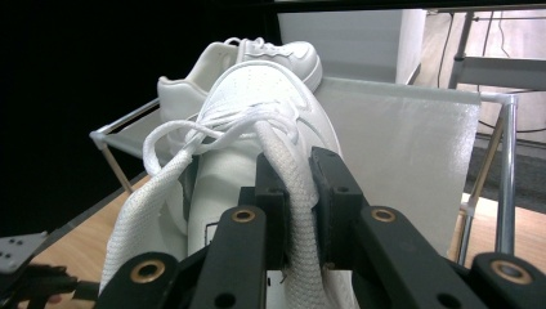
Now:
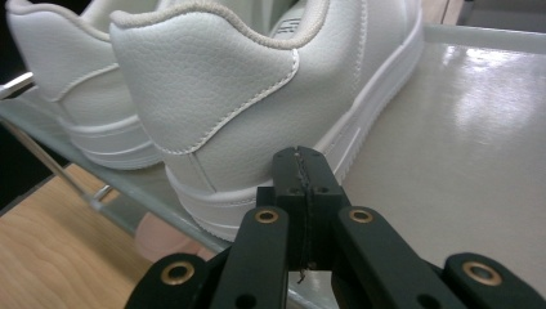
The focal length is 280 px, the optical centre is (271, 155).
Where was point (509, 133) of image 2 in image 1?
[434, 147]
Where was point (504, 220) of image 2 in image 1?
[422, 189]
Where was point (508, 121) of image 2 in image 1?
[434, 141]
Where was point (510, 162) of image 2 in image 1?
[431, 162]
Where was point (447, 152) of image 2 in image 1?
[397, 158]
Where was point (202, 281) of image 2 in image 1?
on the gripper
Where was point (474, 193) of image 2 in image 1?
[409, 178]
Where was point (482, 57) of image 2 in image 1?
[426, 105]
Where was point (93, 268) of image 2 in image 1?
hidden
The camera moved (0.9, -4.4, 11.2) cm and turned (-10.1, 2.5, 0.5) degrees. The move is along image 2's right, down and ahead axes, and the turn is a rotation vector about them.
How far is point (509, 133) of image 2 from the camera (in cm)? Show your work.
In image 1: (434, 147)
Lens distortion: small
Corrected for the turn = (434, 147) rotated by (10.1, -2.5, -0.5) degrees = (421, 96)
Disparity in x = 421 - 509 = -88 px
Pixels from centre = 421 - 271 = 150 px
Depth = (focal length × move right - pixels from centre × move ahead) / disparity = (280 × 0.9 - 150 × 11.2) / (-88) = (252 - 1680) / (-88) = -1428 / (-88) = 16.2 cm
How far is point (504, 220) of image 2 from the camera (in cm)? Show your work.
In image 1: (422, 189)
Lens distortion: small
Corrected for the turn = (422, 189) rotated by (10.1, -2.5, -0.5) degrees = (406, 138)
Disparity in x = 406 - 504 = -98 px
Pixels from centre = 406 - 271 = 135 px
Depth = (focal length × move right - pixels from centre × move ahead) / disparity = (280 × 0.9 - 135 × 11.2) / (-98) = (252 - 1512) / (-98) = -1260 / (-98) = 12.9 cm
